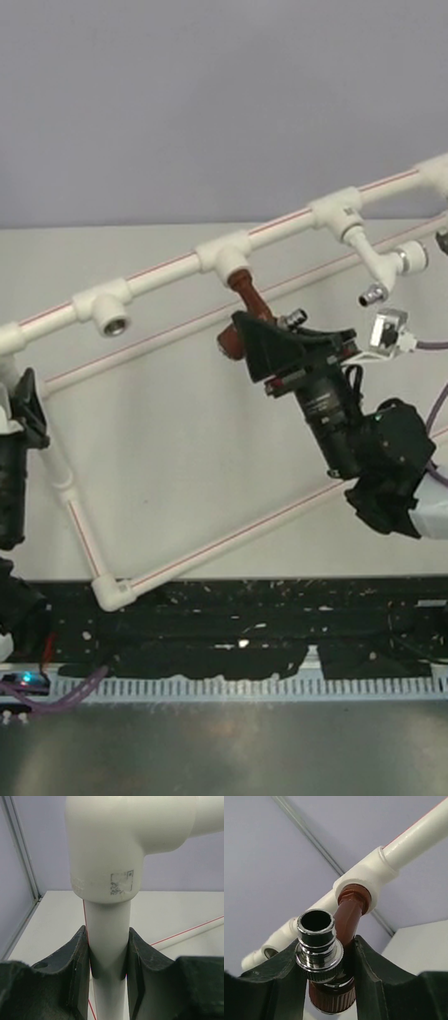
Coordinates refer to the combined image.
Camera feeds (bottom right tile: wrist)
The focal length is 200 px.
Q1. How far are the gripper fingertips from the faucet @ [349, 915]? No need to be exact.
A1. 3 cm

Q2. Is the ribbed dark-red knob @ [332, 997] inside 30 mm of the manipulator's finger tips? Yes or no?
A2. No

